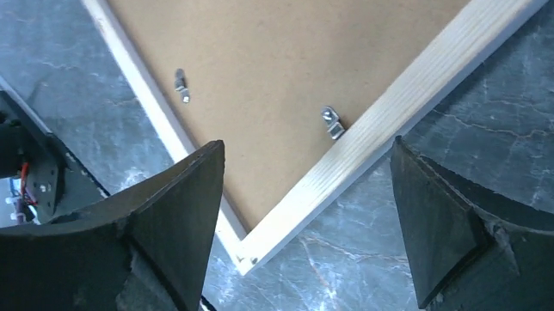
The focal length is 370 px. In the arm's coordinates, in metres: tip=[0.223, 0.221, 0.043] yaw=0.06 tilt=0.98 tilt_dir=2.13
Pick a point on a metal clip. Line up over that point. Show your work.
Metal clip: at (329, 115)
Spot straight below the gripper: (344, 138)
Gap right in the image ~ -0.011 m
Gap up in the image ~ 0.010 m
Image right, in the arm's axes = (cos(yaw), sin(yaw)) = (cos(0.06), sin(0.06)) = (0.998, 0.060)
Image up, in the arm's axes = (-sin(yaw), cos(yaw)) = (-0.060, 0.998)
Move = gap right * image right + gap up * image up = -0.011 * (0.998, 0.060) + 0.010 * (-0.060, 0.998) = (-0.012, 0.009) m
New position = tip + move = (0.223, 0.221) + (-0.012, 0.009) = (0.211, 0.230) m
Length of the move = sqrt((-0.012)**2 + 0.009**2) = 0.015 m
Lined up already (within 0.02 m)? 0.015 < 0.02, so yes
